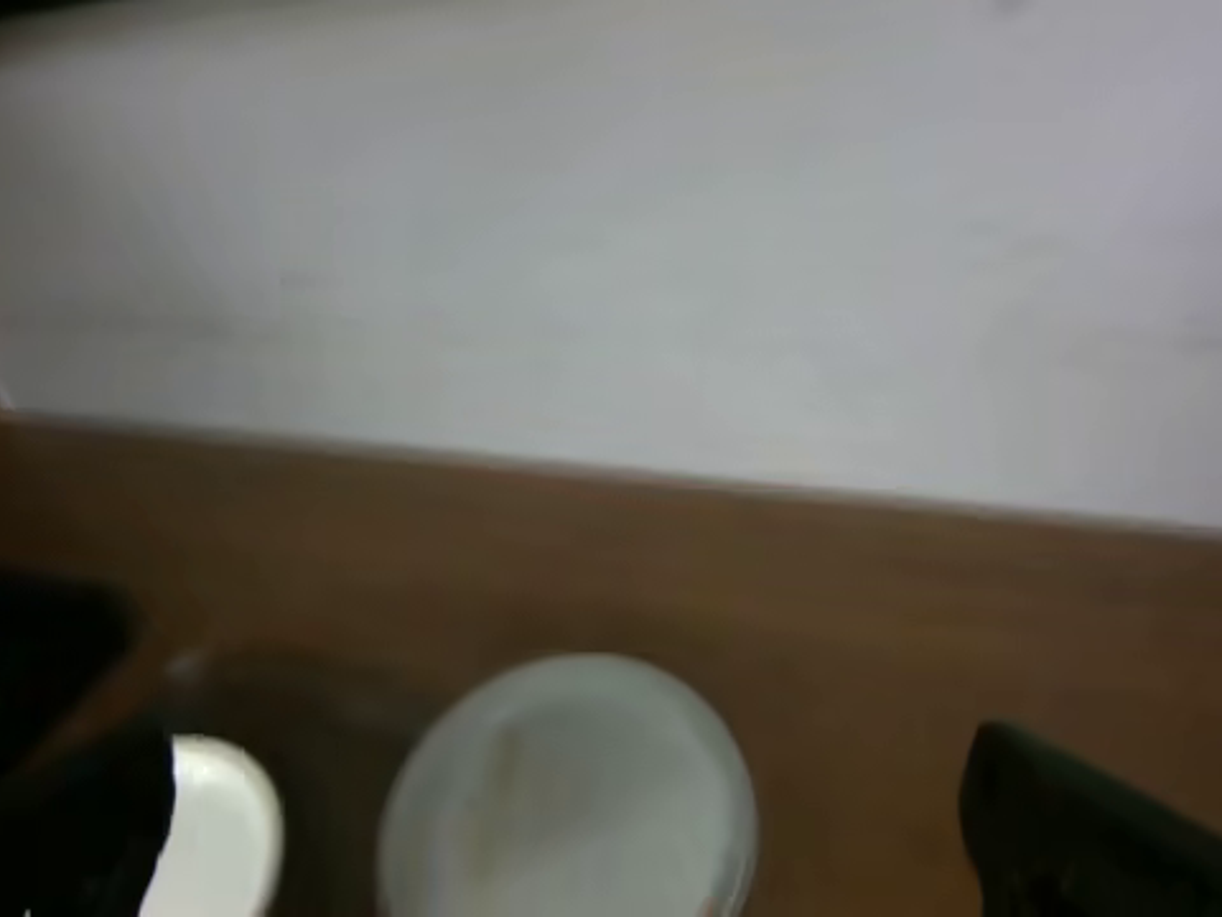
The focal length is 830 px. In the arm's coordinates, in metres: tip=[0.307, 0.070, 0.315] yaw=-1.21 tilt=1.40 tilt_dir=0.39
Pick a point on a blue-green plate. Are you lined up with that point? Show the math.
Blue-green plate: at (571, 780)
Where the gripper would land if lowered straight down: below the picture
Gap right in the picture ≈ -0.047 m
Gap up in the picture ≈ 0.210 m
Picture right, in the arm's axes = (cos(yaw), sin(yaw)) = (cos(-1.21), sin(-1.21)) = (0.353, -0.936)
Picture up, in the arm's axes = (-sin(yaw), cos(yaw)) = (0.936, 0.353)
Move = gap right × picture right + gap up × picture up = -0.047 × (0.353, -0.936) + 0.210 × (0.936, 0.353) = (0.180, 0.118) m
Goal = tip + move = (0.307, 0.070) + (0.180, 0.118) = (0.487, 0.188) m
Length of the move = √(0.180² + 0.118²) = 0.215 m
Lined up (within 0.02 m)? 0.215 ≥ 0.02, so no
